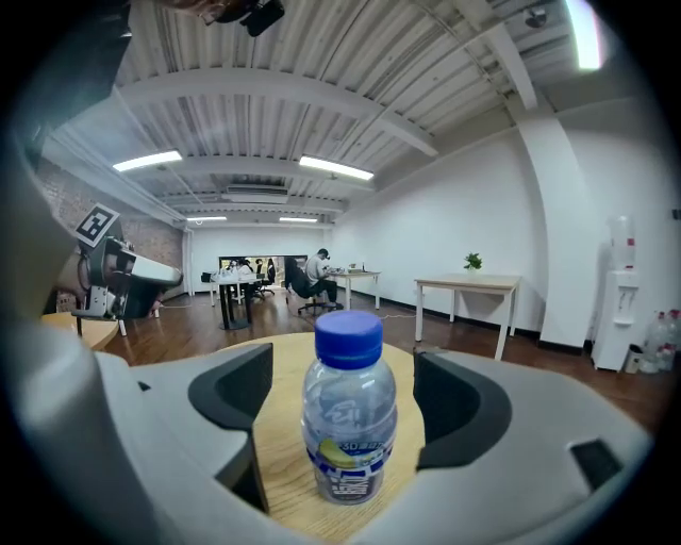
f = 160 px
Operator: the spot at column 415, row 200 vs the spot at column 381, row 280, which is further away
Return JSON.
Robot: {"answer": "spot at column 381, row 280"}
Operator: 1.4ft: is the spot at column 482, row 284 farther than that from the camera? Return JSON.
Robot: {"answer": true}
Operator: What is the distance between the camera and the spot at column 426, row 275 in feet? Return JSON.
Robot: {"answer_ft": 8.2}
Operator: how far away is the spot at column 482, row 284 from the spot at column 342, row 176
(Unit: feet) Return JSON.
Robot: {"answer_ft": 10.1}
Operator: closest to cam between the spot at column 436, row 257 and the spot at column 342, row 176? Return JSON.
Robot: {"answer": "spot at column 436, row 257"}
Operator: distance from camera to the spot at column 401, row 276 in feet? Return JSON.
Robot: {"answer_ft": 9.8}
